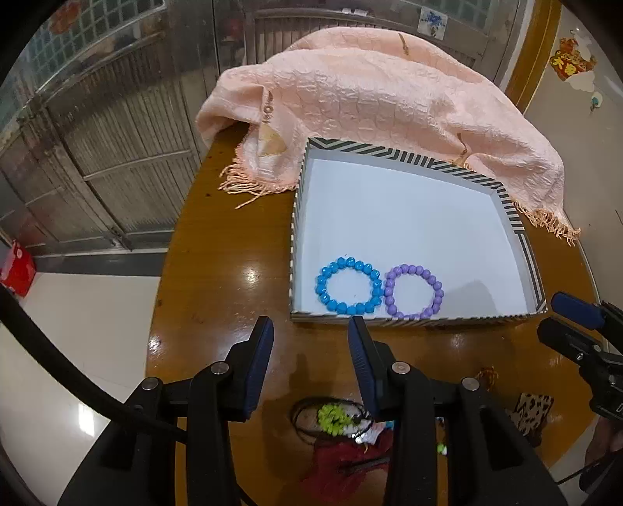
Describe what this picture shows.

Black gripper fingers are in front of a shiny brown table with a white open box holding two beaded bracelets, a pink fringed cloth behind it, and some small accessories nearby.

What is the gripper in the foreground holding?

The gripper in the foreground isn't holding anything.

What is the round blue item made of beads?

It is a beaded bracelet.

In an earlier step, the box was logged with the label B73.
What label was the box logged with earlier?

The box was logged with the label B73.

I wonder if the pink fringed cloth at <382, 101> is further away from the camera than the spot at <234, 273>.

Yes

